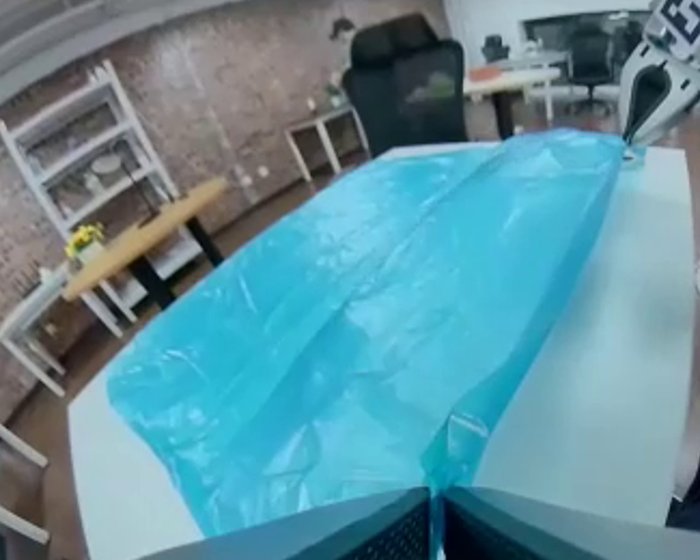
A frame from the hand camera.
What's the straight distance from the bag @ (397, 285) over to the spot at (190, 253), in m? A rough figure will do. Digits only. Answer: 3.34
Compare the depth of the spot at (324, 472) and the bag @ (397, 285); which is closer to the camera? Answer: spot at (324, 472)
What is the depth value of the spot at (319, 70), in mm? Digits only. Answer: 4171
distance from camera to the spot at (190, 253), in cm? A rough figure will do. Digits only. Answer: 322
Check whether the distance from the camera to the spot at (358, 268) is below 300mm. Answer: no
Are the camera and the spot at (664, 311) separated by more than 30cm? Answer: no
